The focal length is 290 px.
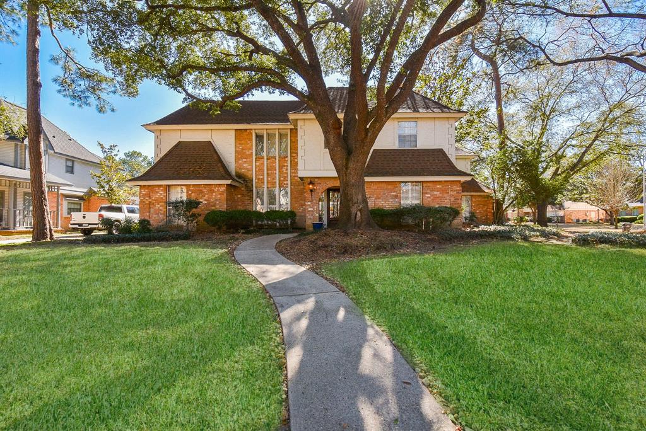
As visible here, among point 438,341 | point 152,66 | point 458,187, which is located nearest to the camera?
point 438,341

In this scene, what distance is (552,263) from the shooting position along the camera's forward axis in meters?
5.78

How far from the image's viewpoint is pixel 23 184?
18.7 meters

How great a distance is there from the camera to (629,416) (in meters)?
2.00

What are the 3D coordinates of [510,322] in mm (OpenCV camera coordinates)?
(2253, 1291, 3447)

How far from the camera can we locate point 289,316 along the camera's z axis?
3.62 metres

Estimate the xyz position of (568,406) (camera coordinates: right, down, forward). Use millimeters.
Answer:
(1787, 1396, 2094)

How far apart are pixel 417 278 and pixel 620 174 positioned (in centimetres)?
2419

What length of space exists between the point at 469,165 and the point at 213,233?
1588 cm

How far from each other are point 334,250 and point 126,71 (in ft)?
34.8

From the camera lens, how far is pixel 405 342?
2980mm

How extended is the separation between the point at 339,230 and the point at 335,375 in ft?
22.4

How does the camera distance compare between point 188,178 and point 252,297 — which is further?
point 188,178

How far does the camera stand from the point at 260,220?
1447 cm

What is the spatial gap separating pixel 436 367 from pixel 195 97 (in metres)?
12.4

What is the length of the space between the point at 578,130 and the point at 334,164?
17.6 metres

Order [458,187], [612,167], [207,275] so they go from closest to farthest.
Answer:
[207,275], [458,187], [612,167]

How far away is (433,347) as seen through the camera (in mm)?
2885

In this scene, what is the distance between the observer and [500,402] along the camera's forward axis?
7.00 feet

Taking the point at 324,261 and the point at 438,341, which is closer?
the point at 438,341

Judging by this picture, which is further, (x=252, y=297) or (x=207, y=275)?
(x=207, y=275)

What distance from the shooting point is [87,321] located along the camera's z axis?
11.4 feet

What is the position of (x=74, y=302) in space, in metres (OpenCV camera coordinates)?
(-3.51, 1.23, 4.05)
